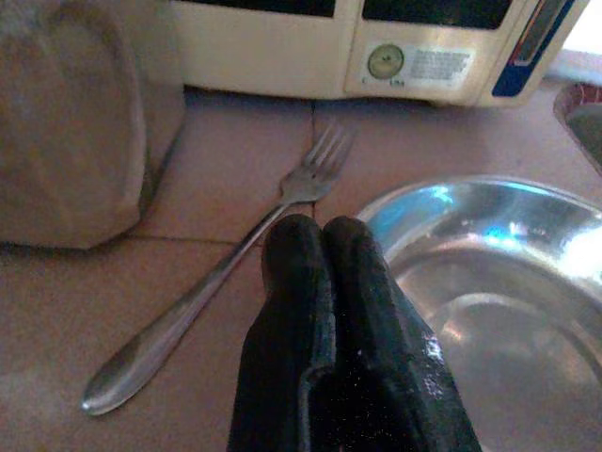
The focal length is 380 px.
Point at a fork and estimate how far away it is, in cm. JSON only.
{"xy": [217, 283], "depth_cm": 15.7}
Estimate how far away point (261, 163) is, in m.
0.207
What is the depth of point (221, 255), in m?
0.167
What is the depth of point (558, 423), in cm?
14.3
